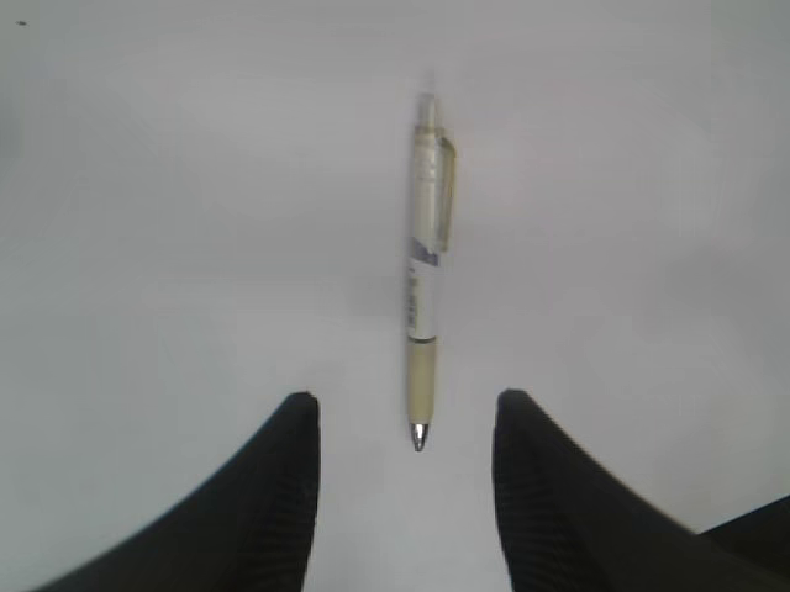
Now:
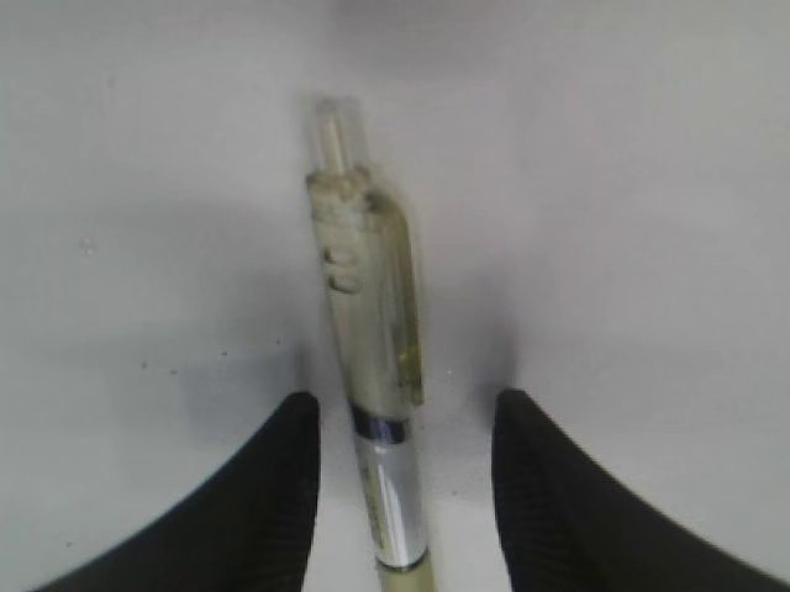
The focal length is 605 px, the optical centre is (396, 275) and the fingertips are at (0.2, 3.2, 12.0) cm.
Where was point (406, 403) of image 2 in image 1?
[439, 245]
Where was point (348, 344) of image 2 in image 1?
[420, 208]
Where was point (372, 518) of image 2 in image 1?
[412, 310]
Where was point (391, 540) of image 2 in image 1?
[421, 322]
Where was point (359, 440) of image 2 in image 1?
[413, 261]
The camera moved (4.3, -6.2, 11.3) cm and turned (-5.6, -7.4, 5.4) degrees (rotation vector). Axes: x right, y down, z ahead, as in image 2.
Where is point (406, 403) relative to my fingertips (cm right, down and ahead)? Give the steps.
Match in image 1: (439, 245)
Lens distortion: small
Without the rotation = (439, 245) rotated by (5.6, 7.4, -5.4) degrees = (514, 176)
Disparity in y = 176 − 403 = -227 px
Pixels from centre = 176 − 275 = -99 px
Depth = (focal length × move down − pixels from centre × move ahead) ÷ disparity = (605 × (-6.2) − (-99) × 11.3) ÷ (-227) = (-3751 − (-1118.7)) ÷ (-227) = -2632.3 ÷ (-227) = 11.6 cm
Right of the camera = (x − centre x) × depth ÷ focal length = (406 − 396) × 11.6 ÷ 605 = 0.2 cm
Down from the camera = (y − centre y) × depth ÷ focal length = (403 − 275) × 11.6 ÷ 605 = 2.5 cm
From the fingertips = (right, down, depth) − fingertips = (0.2, 2.5, 11.6) − (0.2, 3.2, 12.0) = (0.0, -0.7, -0.4) cm
If I closed now, would that point be between the fingertips? yes
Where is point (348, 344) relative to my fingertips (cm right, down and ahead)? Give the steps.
Match in image 1: (420, 208)
Lens distortion: small
Without the rotation = (420, 208) rotated by (5.6, 7.4, -5.4) degrees = (491, 140)
Disparity in y = 140 − 344 = -204 px
Pixels from centre = 140 − 275 = -135 px
Depth = (focal length × move down − pixels from centre × move ahead) ÷ disparity = (605 × (-6.2) − (-135) × 11.3) ÷ (-204) = (-3751 − (-1525.5)) ÷ (-204) = -2225.5 ÷ (-204) = 10.9 cm
Right of the camera = (x − centre x) × depth ÷ focal length = (348 − 396) × 10.9 ÷ 605 = -0.9 cm
Down from the camera = (y − centre y) × depth ÷ focal length = (344 − 275) × 10.9 ÷ 605 = 1.2 cm
From the fingertips = (right, down, depth) − fingertips = (-0.9, 1.2, 10.9) − (0.2, 3.2, 12.0) = (-1.1, -2.0, -1.1) cm
If I closed now, would that point be between the fingertips? no
